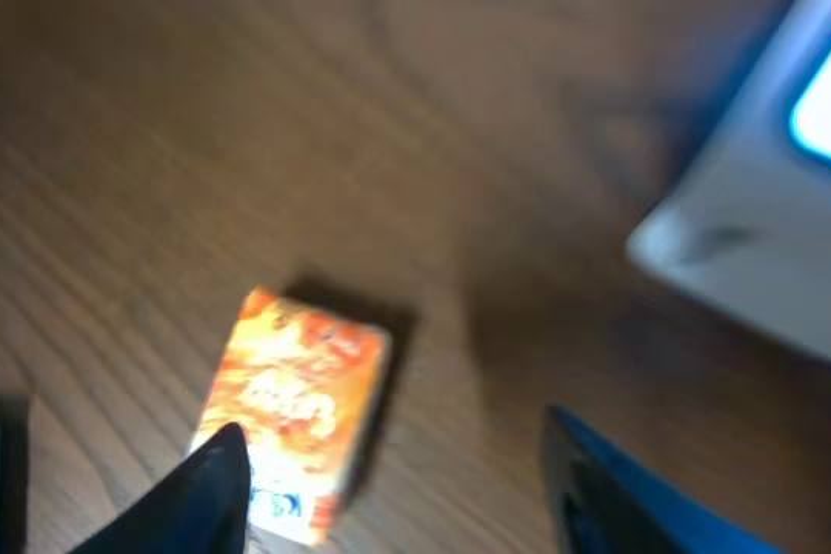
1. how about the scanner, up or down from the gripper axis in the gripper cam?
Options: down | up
up
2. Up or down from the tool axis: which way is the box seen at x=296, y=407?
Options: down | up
down
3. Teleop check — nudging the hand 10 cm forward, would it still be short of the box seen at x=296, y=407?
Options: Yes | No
No
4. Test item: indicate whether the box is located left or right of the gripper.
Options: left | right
left
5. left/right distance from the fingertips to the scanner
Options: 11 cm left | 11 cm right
11 cm right
